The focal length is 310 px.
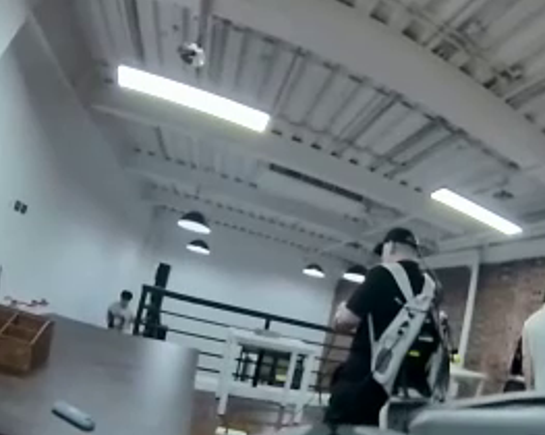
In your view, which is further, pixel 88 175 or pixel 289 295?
pixel 289 295

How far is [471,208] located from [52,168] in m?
4.24

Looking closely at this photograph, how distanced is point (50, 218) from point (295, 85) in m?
2.87

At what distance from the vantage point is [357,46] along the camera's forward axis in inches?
73.82

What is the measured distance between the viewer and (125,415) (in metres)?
0.56

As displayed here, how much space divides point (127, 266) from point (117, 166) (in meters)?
1.77

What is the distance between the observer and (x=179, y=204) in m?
5.60

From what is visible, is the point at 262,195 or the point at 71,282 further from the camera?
the point at 262,195

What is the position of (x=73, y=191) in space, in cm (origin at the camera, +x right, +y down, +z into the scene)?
(-236.8, -37.5, 358.3)

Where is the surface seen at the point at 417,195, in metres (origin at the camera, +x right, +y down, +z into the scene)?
(1.908, -0.342, 3.920)

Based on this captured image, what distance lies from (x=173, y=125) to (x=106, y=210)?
6.573ft

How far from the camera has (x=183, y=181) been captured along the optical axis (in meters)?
5.05

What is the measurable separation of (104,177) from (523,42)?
476.4cm

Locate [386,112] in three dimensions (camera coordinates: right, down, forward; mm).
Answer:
(1029, -1010, 2806)

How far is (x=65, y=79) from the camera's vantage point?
268.8cm

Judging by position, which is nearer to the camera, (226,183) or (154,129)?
(154,129)

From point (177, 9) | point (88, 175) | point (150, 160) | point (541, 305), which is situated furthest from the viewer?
point (150, 160)

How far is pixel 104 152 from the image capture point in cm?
409.8

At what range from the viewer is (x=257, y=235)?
5.53m

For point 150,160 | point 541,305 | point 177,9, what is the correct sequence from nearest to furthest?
point 177,9 < point 541,305 < point 150,160

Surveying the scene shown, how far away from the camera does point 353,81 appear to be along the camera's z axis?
2582 millimetres

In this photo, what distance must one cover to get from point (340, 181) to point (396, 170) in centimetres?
71.8

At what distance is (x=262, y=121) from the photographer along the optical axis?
242.5 cm
